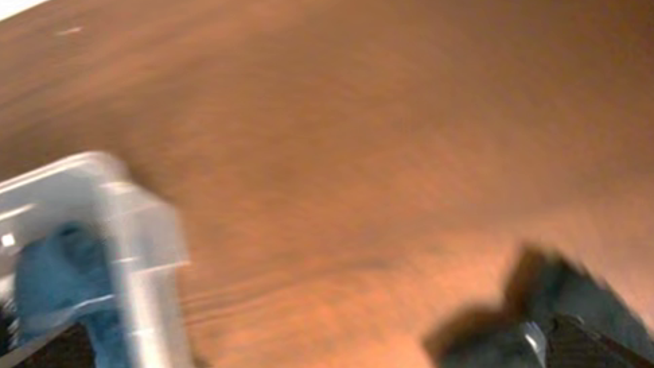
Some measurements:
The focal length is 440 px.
Operator: Where in the image do you see the container, and how far from the camera (in m)?
Robot: (150, 295), 0.308 m
Operator: In this image, is pixel (113, 228) over 0.24 m away from the camera?
Robot: Yes
Operator: Tell me the distance from the viewpoint to pixel (92, 281). Measure in m. Answer in a sentence.
Robot: The camera sees pixel (92, 281) at a depth of 0.353 m.
